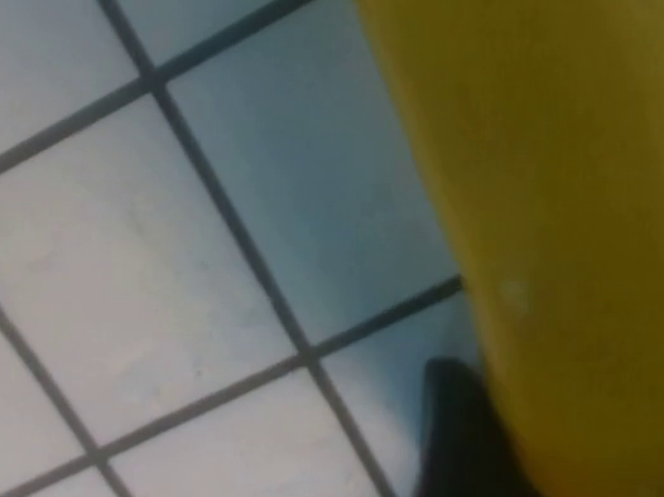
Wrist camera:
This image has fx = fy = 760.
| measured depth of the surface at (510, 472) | 8.3 cm |
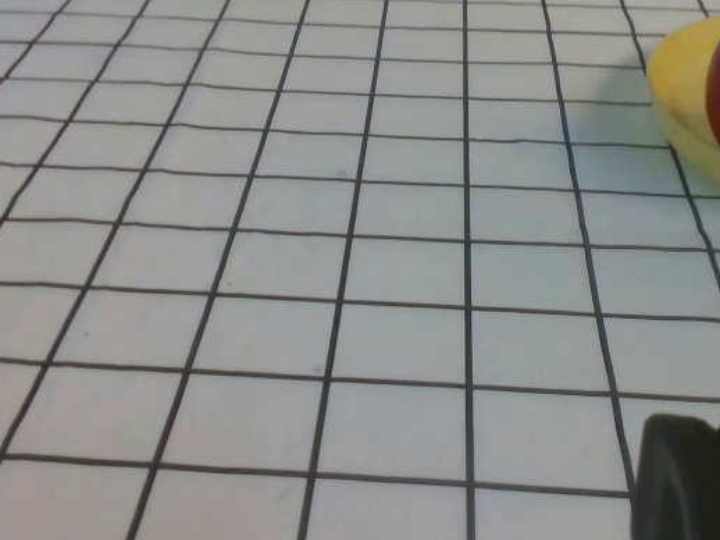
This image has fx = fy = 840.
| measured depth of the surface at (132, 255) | 34.3 cm |
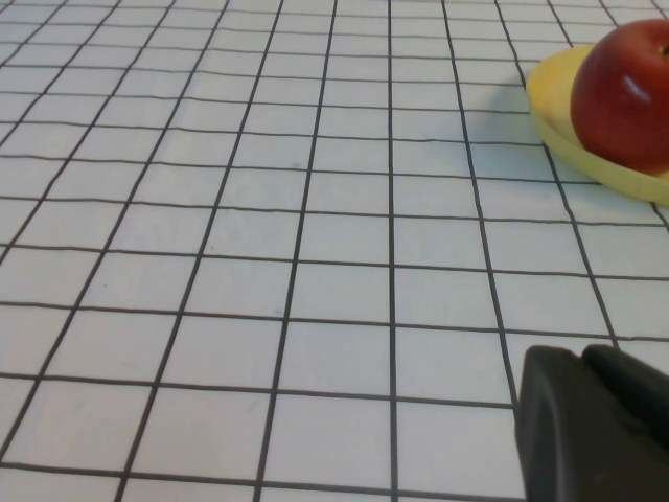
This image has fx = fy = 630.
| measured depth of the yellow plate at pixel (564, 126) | 40.0 cm |
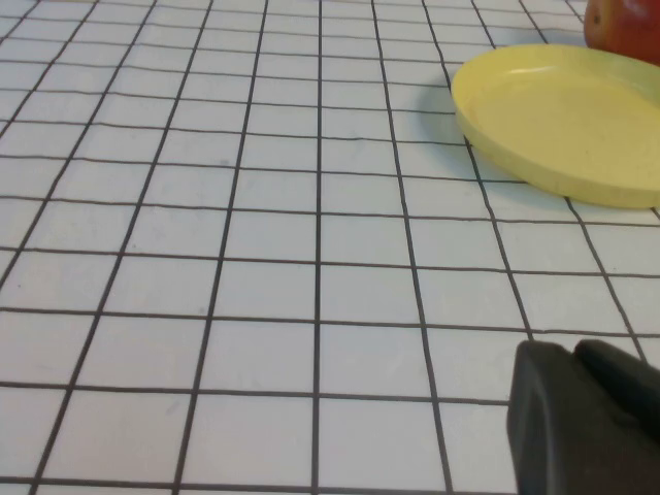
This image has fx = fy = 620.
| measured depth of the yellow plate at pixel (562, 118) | 42.0 cm |
